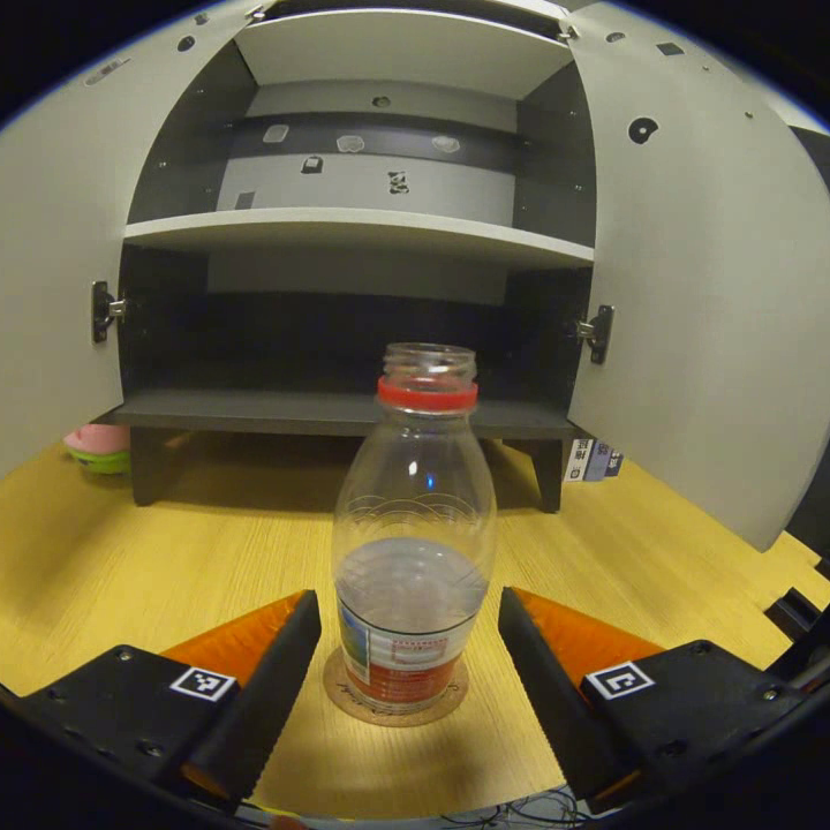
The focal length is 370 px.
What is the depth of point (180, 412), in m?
0.280
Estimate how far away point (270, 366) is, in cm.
43.7
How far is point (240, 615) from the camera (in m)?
0.224
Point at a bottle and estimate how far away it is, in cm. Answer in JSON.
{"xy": [417, 505], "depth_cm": 10.4}
